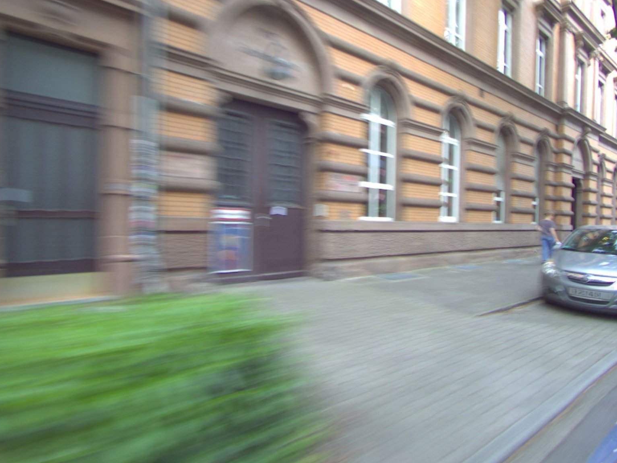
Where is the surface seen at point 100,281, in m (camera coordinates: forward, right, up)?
(5.69, -2.95, -0.69)

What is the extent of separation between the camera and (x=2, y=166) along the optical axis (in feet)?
16.1

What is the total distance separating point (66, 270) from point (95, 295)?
50 centimetres

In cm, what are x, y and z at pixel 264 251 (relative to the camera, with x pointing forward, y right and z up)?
(780, -86, -37)

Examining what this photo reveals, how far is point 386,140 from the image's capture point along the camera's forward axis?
1033cm

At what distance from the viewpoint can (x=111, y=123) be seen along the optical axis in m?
5.47

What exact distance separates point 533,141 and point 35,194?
15464 mm

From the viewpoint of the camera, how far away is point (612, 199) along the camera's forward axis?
21.8m

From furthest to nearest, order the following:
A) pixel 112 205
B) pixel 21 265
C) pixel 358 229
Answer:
pixel 358 229
pixel 112 205
pixel 21 265

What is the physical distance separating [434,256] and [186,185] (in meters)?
7.04

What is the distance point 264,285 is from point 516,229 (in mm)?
10612

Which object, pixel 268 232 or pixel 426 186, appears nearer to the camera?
pixel 268 232

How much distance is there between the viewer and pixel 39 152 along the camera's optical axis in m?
5.16

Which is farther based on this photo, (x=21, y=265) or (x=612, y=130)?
(x=612, y=130)

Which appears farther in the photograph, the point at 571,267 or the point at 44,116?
the point at 571,267

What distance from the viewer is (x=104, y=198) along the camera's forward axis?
566 centimetres

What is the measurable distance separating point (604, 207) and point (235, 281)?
22207 mm

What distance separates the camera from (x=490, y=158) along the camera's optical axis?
12656 mm

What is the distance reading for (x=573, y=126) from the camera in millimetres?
16702

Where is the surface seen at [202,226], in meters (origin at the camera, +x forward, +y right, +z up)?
(6.32, -1.68, 0.08)

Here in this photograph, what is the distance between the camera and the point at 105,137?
5641 millimetres

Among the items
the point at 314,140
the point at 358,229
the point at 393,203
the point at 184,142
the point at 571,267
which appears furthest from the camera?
the point at 393,203

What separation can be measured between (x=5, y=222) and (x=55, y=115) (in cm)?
145
